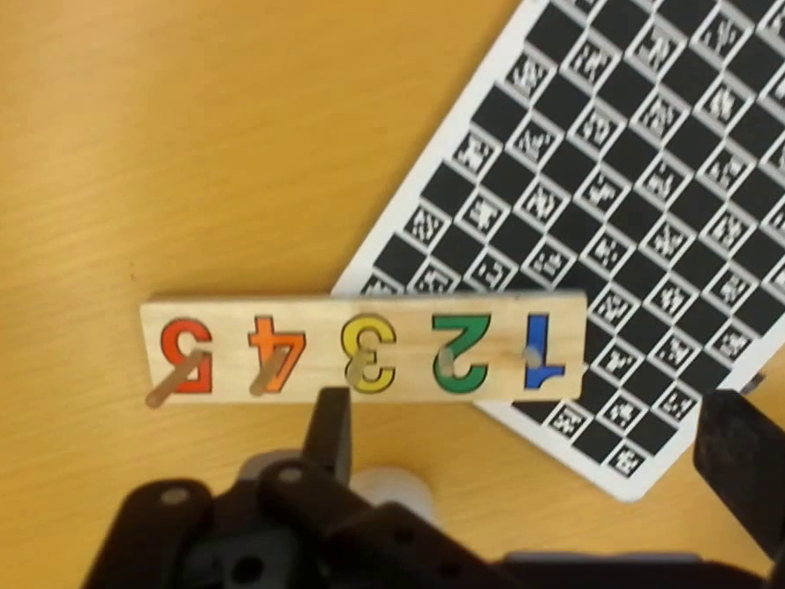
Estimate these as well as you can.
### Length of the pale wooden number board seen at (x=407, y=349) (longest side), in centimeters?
22 centimeters.

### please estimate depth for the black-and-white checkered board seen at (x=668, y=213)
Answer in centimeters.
31 centimeters.

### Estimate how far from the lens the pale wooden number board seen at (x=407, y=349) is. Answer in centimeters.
32 centimeters.

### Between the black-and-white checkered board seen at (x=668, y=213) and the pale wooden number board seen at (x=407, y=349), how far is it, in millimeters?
139 millimeters.

